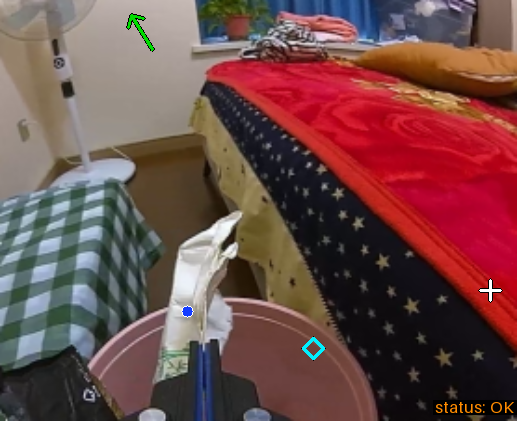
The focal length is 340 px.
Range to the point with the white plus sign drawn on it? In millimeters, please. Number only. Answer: 149
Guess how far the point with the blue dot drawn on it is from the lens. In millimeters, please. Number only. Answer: 129
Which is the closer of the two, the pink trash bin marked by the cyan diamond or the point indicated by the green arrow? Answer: pink trash bin marked by the cyan diamond
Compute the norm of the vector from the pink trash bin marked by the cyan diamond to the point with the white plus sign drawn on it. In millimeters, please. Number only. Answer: 186
